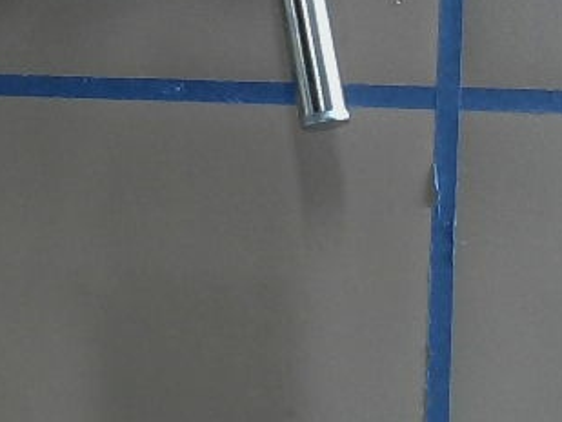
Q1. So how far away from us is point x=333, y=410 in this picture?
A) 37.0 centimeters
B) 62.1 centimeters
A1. A) 37.0 centimeters

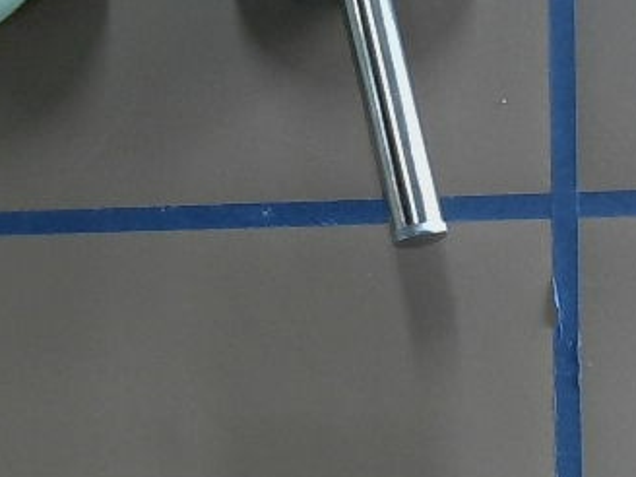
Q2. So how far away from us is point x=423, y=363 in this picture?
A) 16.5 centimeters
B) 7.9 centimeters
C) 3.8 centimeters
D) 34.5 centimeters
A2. D) 34.5 centimeters

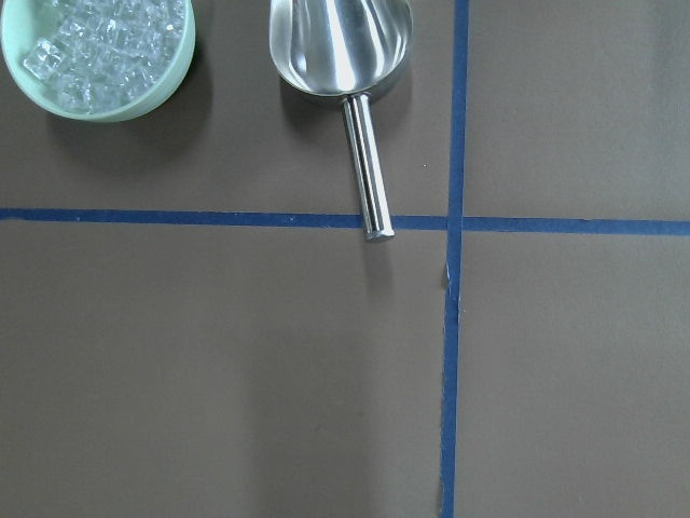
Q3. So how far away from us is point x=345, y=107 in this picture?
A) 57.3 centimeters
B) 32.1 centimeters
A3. B) 32.1 centimeters

